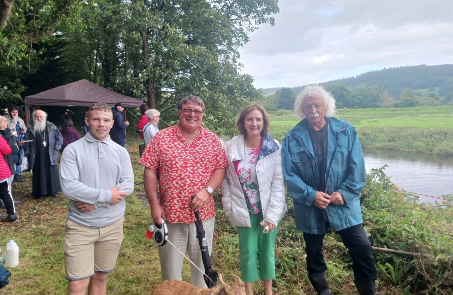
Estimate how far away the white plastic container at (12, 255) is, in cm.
370.3
